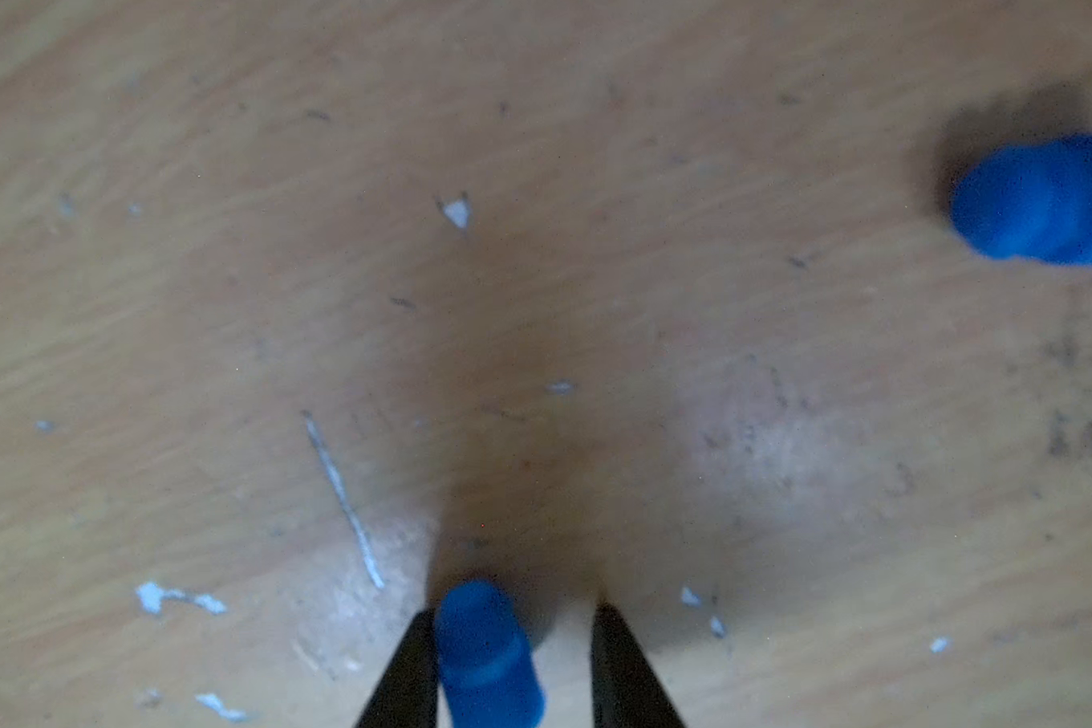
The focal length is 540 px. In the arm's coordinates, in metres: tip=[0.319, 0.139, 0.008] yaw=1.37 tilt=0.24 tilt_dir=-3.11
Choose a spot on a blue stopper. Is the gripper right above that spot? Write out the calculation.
Blue stopper: pixel (495, 696)
Spot straight below the gripper: (506, 640)
Error right in the image ~ 0.000 m
Error up in the image ~ 0.005 m, after correcting for the viewing angle (in raw pixels, the point is below the landing spot)
Image right, in the arm's axes = (cos(yaw), sin(yaw)) = (cos(1.37), sin(1.37)) = (0.199, 0.980)
Image up, in the arm's axes = (-sin(yaw), cos(yaw)) = (-0.980, 0.199)
Move = error right * image right + error up * image up = 0.000 * (0.199, 0.980) + 0.005 * (-0.980, 0.199) = (-0.005, 0.001) m
New position = tip + move = (0.319, 0.139) + (-0.005, 0.001) = (0.314, 0.140) m
Length of the move = sqrt((-0.005)**2 + 0.001**2) = 0.005 m
Lined up (within 0.02 m)? 0.005 < 0.02, so yes
